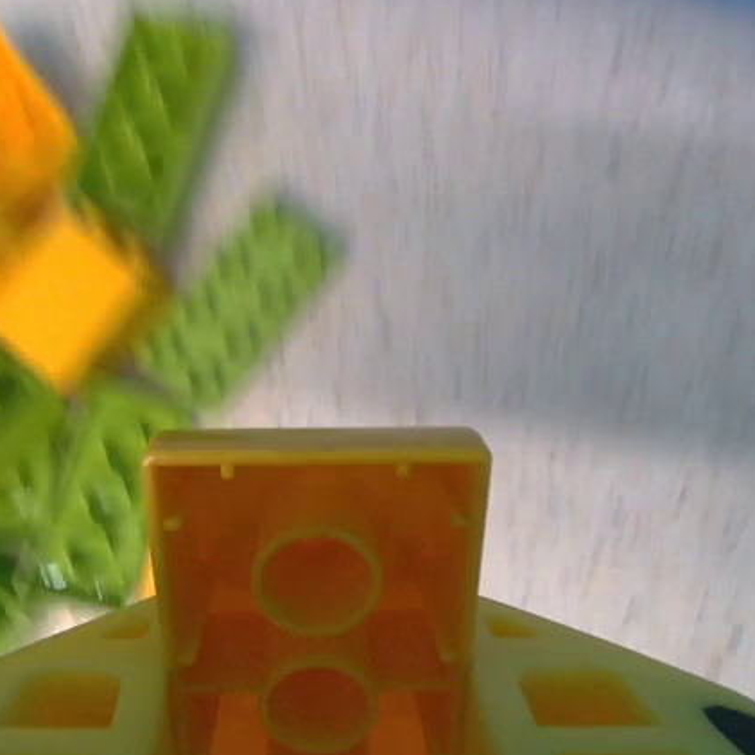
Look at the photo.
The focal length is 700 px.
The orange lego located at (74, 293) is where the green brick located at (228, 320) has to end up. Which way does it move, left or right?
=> left
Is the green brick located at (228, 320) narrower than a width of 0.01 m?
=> no
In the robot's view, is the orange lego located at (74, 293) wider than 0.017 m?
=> yes
